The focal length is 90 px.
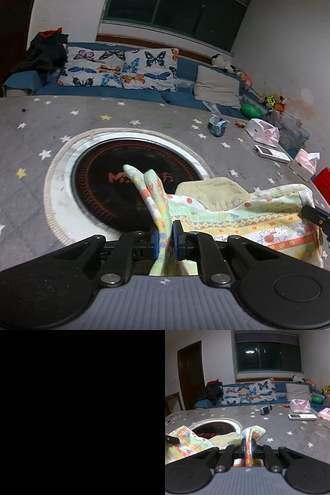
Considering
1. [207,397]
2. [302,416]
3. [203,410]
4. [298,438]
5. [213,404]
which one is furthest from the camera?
[213,404]

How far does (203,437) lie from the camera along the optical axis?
360mm

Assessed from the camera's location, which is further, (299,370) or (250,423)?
(299,370)

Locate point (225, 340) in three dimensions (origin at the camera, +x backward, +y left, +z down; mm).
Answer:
(-1763, 536, -1770)

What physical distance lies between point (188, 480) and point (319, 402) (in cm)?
208.1

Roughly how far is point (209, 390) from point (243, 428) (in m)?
1.543

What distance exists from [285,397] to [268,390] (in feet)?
1.515

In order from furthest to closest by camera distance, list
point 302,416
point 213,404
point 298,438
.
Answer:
point 213,404
point 302,416
point 298,438

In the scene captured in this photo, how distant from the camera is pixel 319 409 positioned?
1263 mm

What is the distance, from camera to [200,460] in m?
0.059

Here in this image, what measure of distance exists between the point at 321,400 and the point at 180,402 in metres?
3.692

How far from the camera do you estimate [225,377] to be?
2149 mm

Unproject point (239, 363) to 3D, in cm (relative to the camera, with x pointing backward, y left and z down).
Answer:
(-262.0, 25.6, -151.4)

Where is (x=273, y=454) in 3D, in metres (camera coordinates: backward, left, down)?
(-0.073, -0.022, 0.036)

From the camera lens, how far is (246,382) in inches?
89.99

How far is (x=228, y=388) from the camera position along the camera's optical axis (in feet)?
6.687

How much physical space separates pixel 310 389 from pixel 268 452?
2.476 m

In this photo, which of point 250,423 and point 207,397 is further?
point 207,397

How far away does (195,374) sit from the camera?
2.169 m

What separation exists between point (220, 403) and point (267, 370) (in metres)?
1.783

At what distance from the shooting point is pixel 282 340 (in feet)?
7.283

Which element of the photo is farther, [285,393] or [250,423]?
[285,393]

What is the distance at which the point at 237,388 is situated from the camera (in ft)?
6.557
